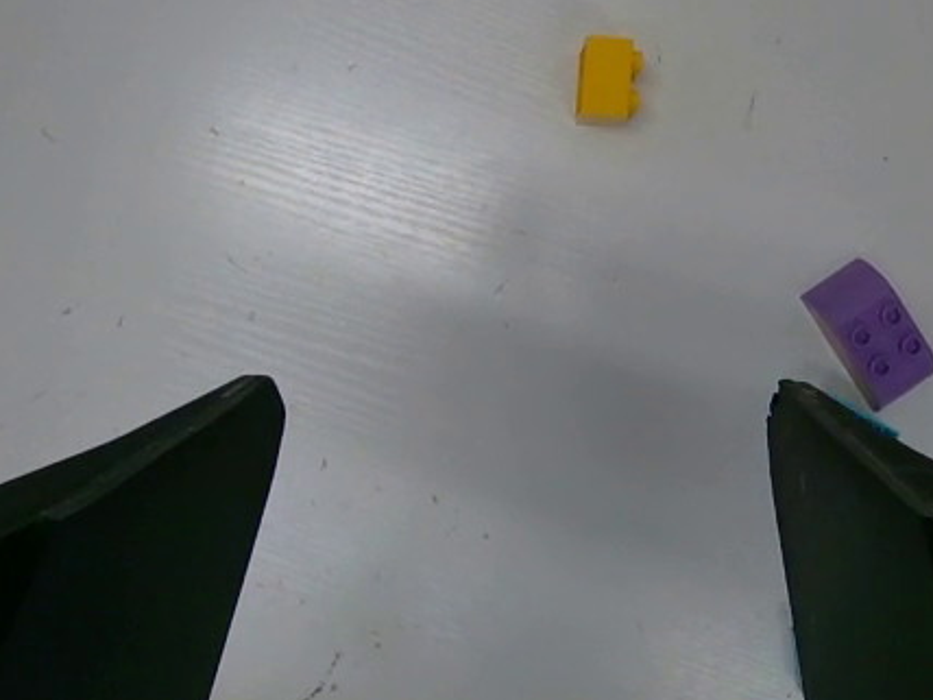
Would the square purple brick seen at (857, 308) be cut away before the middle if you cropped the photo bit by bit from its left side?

no

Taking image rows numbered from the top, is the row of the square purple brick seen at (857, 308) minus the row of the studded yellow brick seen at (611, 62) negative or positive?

positive

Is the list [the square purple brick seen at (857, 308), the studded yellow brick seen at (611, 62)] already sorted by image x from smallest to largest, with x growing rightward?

no

